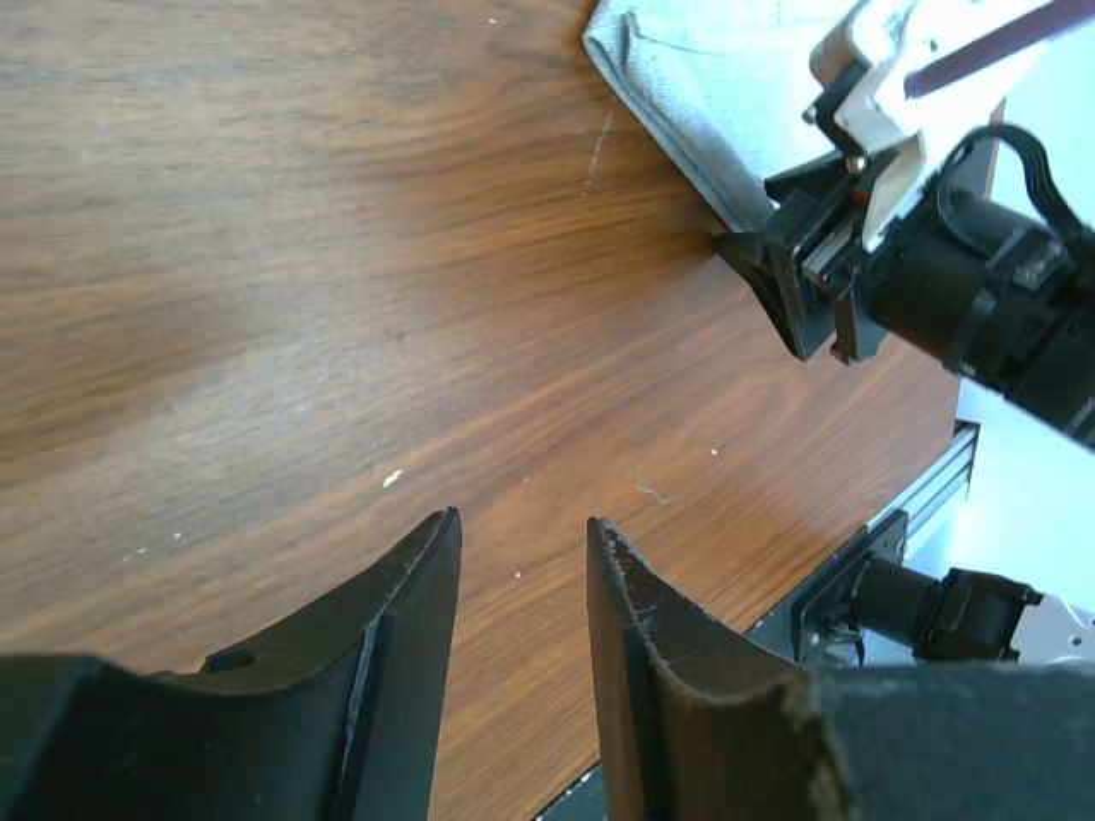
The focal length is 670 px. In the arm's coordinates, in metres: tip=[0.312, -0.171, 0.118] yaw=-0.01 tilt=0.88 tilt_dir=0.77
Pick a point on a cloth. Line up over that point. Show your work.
Cloth: at (712, 72)
Spot straight below the gripper: (323, 422)
Offset right in the image ≈ 0.194 m
Offset up in the image ≈ 0.136 m
Image right, in the arm's axes = (cos(yaw), sin(yaw)) = (cos(-0.01), sin(-0.01)) = (1.000, -0.010)
Image up, in the arm's axes = (-sin(yaw), cos(yaw)) = (0.010, 1.000)
Move = offset right × image right + offset up × image up = 0.194 × (1.000, -0.010) + 0.136 × (0.010, 1.000) = (0.195, 0.134) m
New position = tip + move = (0.312, -0.171) + (0.195, 0.134) = (0.507, -0.037) m
Distance to move = √(0.195² + 0.134²) = 0.237 m
Lined up to begin with (within 0.02 m)? 0.237 ≥ 0.02, so no
